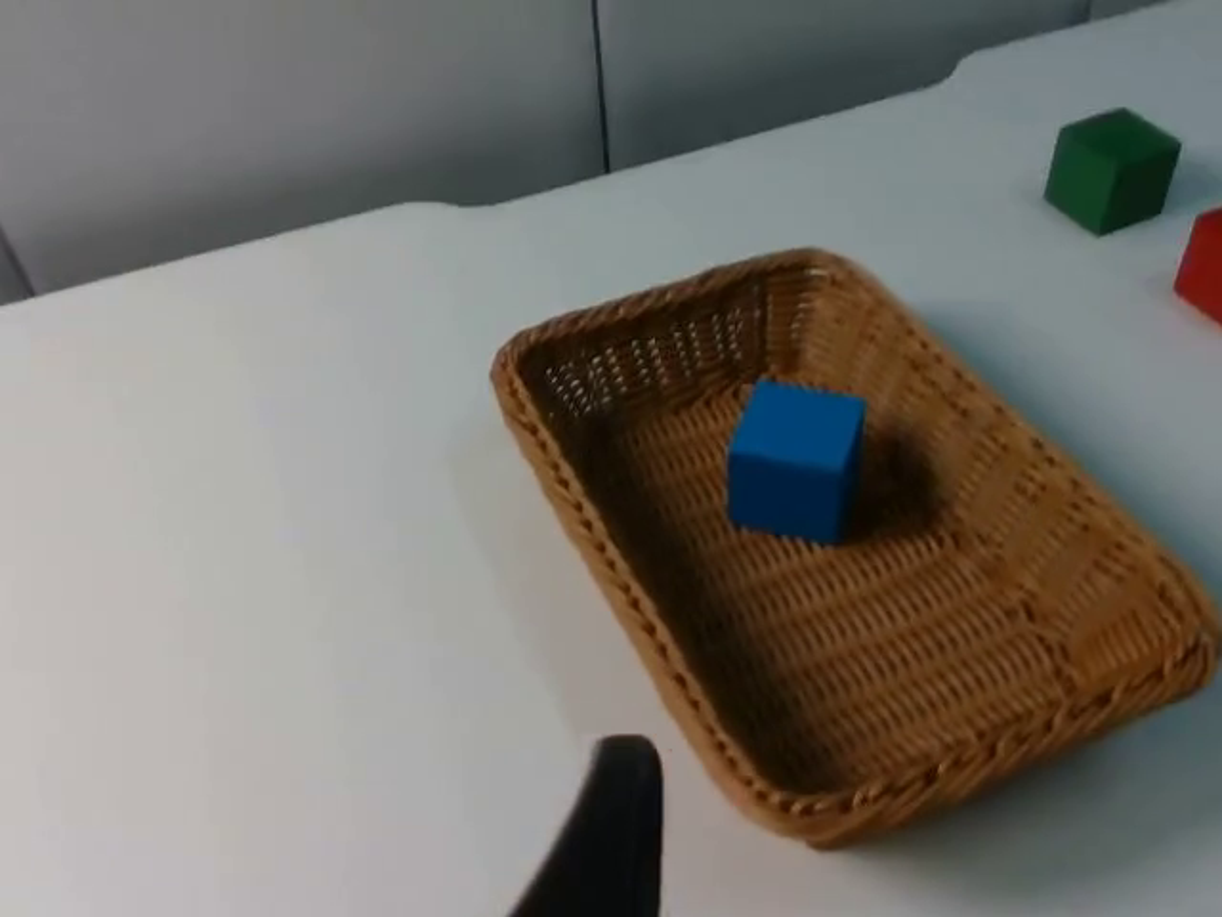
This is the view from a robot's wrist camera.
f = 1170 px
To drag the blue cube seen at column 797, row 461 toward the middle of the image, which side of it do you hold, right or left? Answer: Left
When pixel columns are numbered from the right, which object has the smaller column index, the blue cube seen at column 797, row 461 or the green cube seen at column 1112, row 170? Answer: The green cube
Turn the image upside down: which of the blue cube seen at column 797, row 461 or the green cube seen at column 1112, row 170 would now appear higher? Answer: The blue cube
